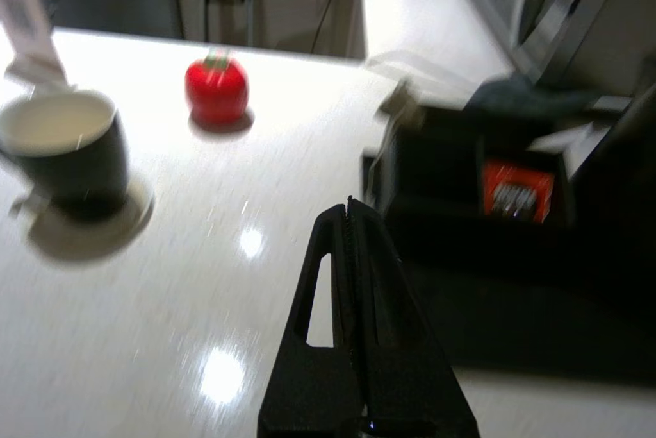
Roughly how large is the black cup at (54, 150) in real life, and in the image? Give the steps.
True span ~ 10.2 cm
Edges: (48, 94), (62, 211)
Span in pixels = sqrt((62 - 48)**2 + (211 - 94)**2) = 118 px
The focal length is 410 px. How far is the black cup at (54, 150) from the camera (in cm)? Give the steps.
Distance from the camera = focal length * true span / span in pixels = 410 * 10.2 / 118 = 35.4 cm
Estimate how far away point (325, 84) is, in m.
0.568
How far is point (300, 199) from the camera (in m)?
0.419
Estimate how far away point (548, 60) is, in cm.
54.3
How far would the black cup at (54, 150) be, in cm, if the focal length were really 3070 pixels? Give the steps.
Distance from the camera = focal length * true span / span in pixels = 3070 * 10.2 / 118 = 265.4 cm
